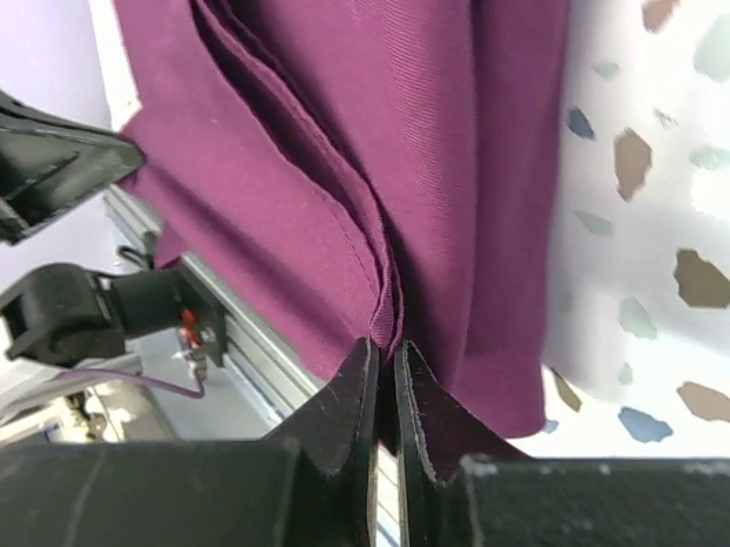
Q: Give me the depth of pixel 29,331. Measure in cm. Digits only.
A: 45.7
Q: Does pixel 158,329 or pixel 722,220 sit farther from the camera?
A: pixel 158,329
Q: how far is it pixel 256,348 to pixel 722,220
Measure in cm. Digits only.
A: 37.0
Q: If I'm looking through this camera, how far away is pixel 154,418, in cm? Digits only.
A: 72.3
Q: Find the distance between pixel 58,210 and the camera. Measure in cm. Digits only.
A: 32.8
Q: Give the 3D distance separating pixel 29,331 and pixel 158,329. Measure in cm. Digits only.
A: 11.0
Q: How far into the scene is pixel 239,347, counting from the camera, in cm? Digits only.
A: 48.7
